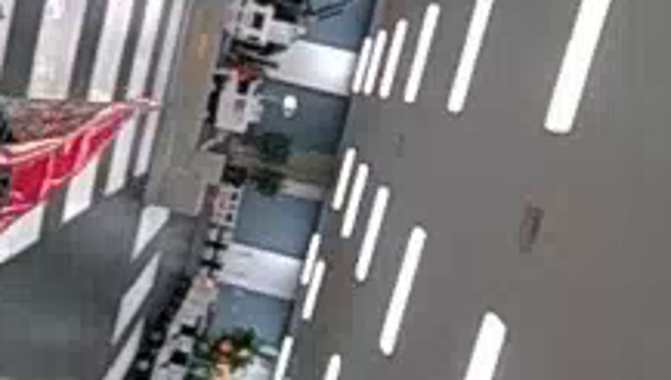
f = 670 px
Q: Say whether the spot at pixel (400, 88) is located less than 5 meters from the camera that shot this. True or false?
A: False.
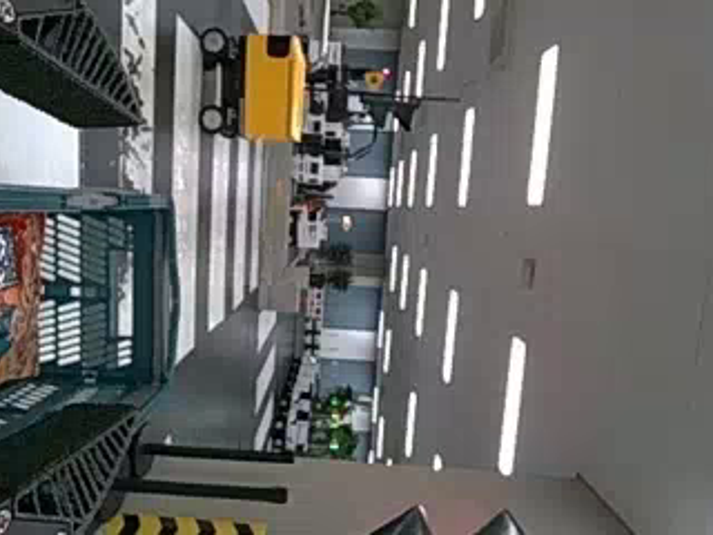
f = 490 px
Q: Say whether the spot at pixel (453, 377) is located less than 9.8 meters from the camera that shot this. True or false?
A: True.
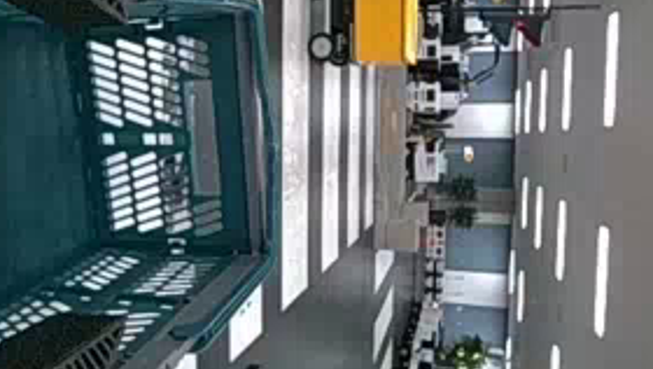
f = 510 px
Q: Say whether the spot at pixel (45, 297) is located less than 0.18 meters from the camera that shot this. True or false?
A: False.
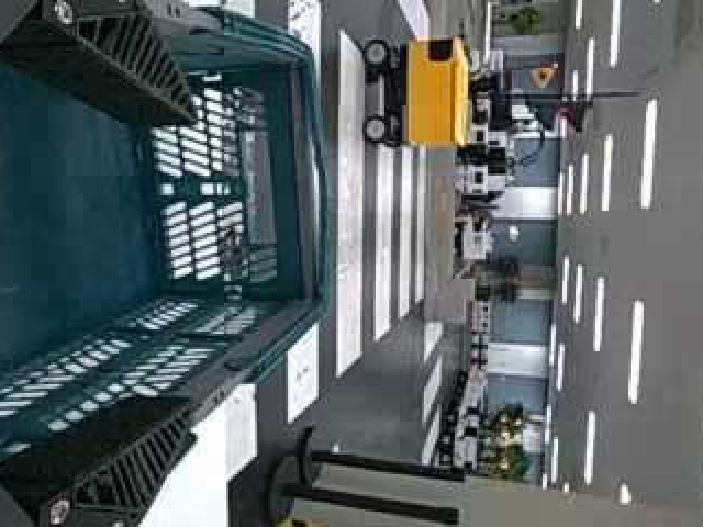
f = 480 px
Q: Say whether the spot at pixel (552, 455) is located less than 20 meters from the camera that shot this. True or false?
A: True.
